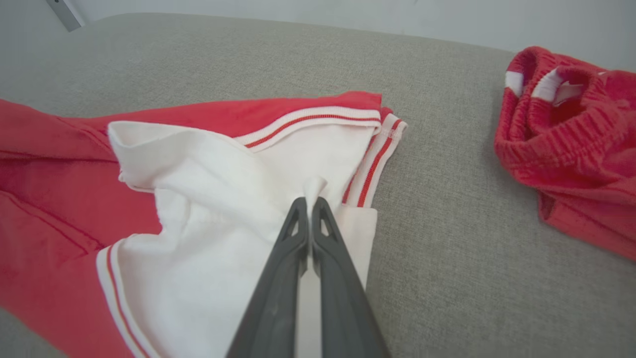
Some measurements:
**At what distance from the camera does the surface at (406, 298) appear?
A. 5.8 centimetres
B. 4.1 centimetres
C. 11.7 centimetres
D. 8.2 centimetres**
C

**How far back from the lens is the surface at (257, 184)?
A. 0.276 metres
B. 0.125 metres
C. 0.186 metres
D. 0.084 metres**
B

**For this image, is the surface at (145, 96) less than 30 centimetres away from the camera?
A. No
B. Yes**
B

